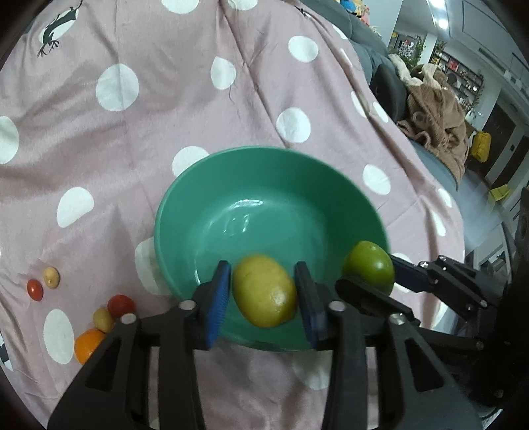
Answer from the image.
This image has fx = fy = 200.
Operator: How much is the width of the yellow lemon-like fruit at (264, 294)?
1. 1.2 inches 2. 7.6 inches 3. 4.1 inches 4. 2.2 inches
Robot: 1.
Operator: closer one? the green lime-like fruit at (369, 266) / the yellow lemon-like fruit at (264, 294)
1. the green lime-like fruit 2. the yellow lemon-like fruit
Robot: 2.
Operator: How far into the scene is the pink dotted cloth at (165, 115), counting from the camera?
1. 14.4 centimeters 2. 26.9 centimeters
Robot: 2.
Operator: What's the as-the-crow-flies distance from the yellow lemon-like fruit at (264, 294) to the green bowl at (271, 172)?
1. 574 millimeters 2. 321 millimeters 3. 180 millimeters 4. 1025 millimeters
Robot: 3.
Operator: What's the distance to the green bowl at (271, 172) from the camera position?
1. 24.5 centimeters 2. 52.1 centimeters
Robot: 1.
